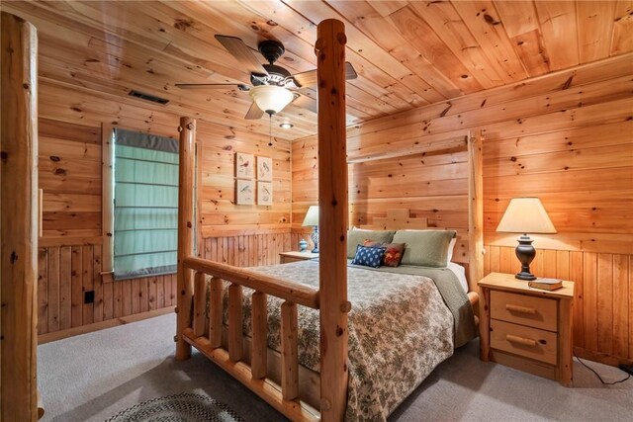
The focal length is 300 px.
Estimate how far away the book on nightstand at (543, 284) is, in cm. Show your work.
Opposite edges: (528, 282), (562, 285)
Actual span ~ 24.5 cm
Apparent span = sqrt((562 - 528)**2 + (285 - 282)**2) = 34 px
Distance from the camera = focal length * actual span / apparent span = 300 * 24.5 / 34 = 216.2 cm
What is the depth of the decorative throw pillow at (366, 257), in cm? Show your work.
Opposite edges: (354, 256), (384, 256)
Actual span ~ 28.4 cm
Apparent span = 384 - 354 = 30 px
Distance from the camera = focal length * actual span / apparent span = 300 * 28.4 / 30 = 284.0 cm
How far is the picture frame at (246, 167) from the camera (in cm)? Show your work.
Opposite edges: (244, 153), (244, 179)
Actual span ~ 37.5 cm
Apparent span = 179 - 153 = 26 px
Distance from the camera = focal length * actual span / apparent span = 300 * 37.5 / 26 = 432.7 cm
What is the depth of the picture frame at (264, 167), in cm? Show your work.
Opposite edges: (264, 157), (264, 181)
Actual span ~ 37.2 cm
Apparent span = 181 - 157 = 24 px
Distance from the camera = focal length * actual span / apparent span = 300 * 37.2 / 24 = 465.0 cm
